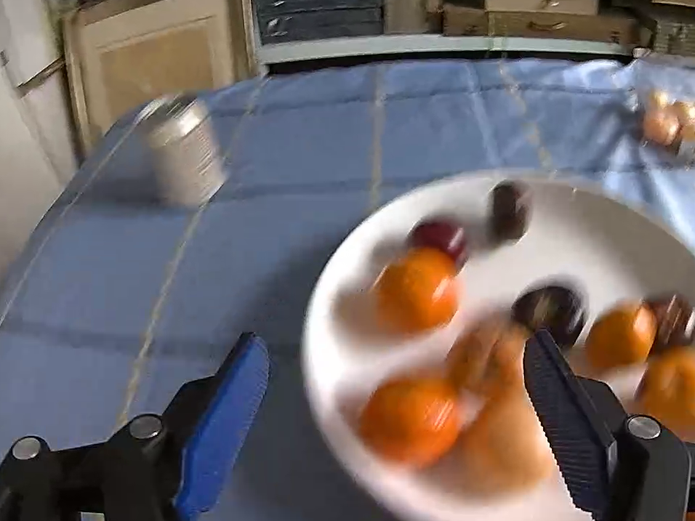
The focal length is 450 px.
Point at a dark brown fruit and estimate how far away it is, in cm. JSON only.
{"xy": [509, 198], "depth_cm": 29.4}
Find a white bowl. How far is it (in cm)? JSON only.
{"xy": [590, 240], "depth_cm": 30.3}
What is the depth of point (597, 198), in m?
0.31
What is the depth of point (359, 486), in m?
0.20
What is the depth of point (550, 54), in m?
1.23
